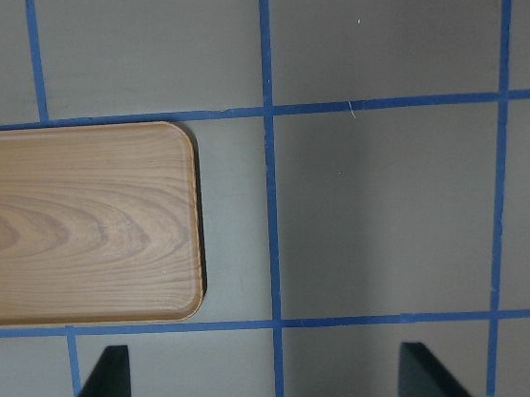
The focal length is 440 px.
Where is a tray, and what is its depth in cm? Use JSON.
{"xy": [57, 225], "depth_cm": 50.1}
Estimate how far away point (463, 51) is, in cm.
45.3
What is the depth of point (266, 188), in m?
0.48
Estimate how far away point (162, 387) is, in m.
0.53
